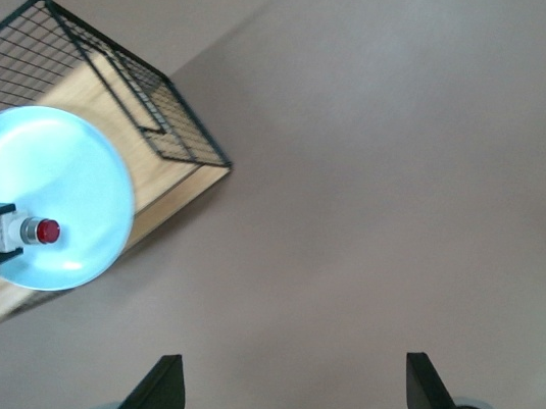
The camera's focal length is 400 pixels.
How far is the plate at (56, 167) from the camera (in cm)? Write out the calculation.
Real span ≈ 17.9 cm
Edge pixels: (63, 111), (63, 289)
Apparent span = 289 − 111 = 178 px
Distance = focal length × real span ÷ apparent span = 400 × 17.9 ÷ 178 = 40.2 cm
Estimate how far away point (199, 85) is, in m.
0.550
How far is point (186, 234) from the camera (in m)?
0.575
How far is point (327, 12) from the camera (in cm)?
53.5
